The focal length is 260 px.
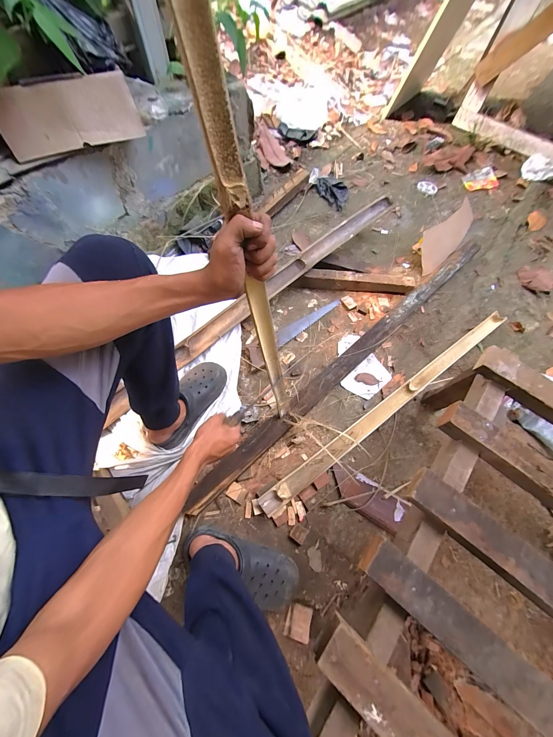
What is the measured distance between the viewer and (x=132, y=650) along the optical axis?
0.276 meters

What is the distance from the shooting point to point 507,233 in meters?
1.182

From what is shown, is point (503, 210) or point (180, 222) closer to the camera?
point (180, 222)

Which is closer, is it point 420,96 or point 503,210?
point 503,210

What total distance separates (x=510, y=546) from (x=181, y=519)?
679 mm

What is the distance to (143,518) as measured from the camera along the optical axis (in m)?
0.349

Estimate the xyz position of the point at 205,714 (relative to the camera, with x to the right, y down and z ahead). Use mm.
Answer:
(-66, 322, 241)

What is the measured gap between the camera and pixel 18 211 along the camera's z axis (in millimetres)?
662

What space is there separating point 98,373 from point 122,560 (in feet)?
0.767

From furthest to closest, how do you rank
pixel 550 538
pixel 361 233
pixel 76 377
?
1. pixel 361 233
2. pixel 550 538
3. pixel 76 377

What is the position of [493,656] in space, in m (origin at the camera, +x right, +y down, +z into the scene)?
(0.287, 0.381, 0.344)

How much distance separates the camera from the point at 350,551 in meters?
0.659

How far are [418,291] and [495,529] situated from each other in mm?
787

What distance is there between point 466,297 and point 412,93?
5.013ft

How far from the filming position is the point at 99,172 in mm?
760

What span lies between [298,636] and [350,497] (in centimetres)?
31.6

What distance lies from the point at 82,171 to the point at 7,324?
72.7 centimetres

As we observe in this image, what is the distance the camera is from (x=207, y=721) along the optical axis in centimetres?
23.7

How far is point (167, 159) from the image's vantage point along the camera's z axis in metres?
0.891

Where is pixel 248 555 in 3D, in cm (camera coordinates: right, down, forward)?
(-6.4, 43.2, 59.9)

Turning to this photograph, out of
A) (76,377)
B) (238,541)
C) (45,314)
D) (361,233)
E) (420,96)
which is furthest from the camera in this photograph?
(420,96)

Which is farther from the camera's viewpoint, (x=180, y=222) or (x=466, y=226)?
(x=466, y=226)

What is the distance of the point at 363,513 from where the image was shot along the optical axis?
2.252 feet
